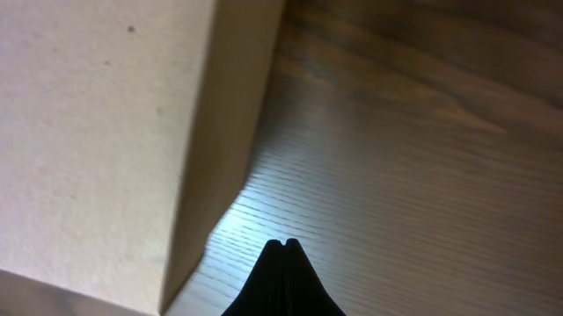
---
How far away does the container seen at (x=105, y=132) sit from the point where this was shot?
7.4 cm
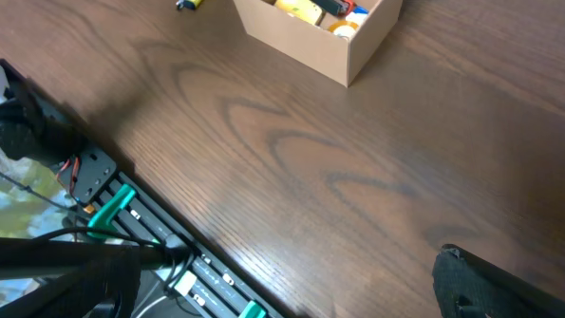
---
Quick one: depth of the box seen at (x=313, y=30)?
38.0 cm
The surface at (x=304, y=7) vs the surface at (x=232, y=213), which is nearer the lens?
the surface at (x=232, y=213)
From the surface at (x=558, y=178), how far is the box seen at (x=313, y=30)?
33.9 cm
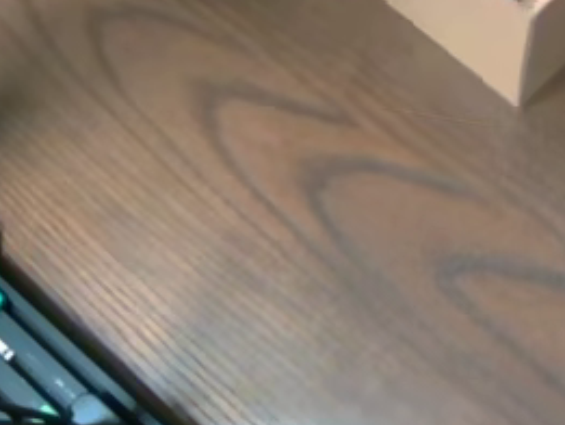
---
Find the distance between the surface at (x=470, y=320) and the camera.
38.2 cm
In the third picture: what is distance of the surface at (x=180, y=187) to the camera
45.3 cm
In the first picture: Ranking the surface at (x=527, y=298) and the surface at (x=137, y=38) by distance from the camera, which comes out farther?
the surface at (x=527, y=298)
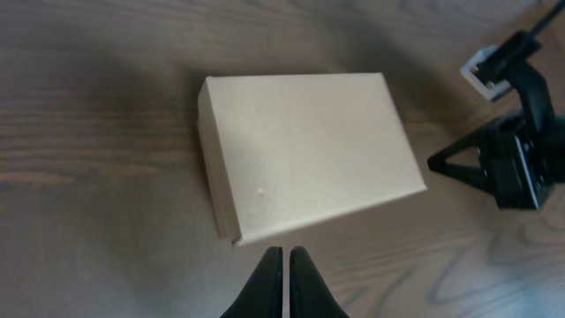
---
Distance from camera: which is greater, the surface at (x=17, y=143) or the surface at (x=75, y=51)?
the surface at (x=75, y=51)
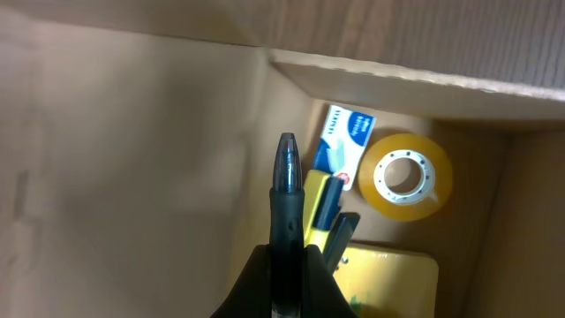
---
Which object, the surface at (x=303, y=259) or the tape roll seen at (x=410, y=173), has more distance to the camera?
the tape roll seen at (x=410, y=173)
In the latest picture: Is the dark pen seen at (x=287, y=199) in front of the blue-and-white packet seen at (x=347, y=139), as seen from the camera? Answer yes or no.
yes
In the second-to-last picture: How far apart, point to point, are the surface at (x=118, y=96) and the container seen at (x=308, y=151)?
21.5 cm
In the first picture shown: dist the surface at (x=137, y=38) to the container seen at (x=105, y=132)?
2.6 cm
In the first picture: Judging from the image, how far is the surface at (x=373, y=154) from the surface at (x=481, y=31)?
8.7 cm
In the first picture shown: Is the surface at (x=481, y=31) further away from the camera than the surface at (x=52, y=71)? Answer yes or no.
yes
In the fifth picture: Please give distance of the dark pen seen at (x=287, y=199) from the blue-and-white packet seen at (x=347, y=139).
11.5 cm
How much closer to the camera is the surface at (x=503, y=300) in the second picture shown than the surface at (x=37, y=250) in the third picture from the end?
39.8 cm
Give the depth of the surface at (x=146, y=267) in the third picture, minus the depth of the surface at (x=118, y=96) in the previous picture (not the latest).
13.7 cm
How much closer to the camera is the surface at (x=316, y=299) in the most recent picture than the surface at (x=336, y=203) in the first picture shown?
12.2 cm
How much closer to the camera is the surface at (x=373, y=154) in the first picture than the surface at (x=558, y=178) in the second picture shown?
18.3 cm
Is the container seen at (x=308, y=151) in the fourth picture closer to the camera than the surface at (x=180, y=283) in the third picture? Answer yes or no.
yes
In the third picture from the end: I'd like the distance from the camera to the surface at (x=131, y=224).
45.3 cm
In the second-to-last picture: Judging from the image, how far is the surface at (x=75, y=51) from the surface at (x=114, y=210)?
17.7 cm
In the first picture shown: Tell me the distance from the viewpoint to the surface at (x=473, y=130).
16.3 cm
